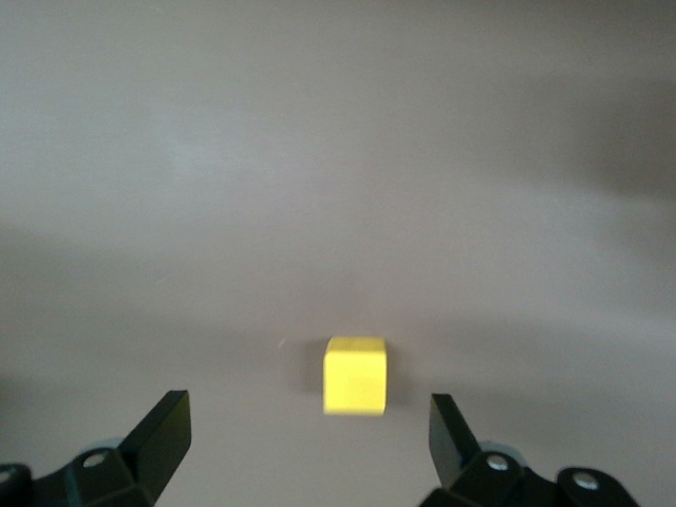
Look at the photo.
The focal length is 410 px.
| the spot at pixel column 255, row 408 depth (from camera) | 39.2 centimeters |
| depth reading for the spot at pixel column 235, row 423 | 39.4 centimeters |
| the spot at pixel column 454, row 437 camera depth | 11.7 centimeters |
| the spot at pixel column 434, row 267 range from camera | 36.8 centimeters |
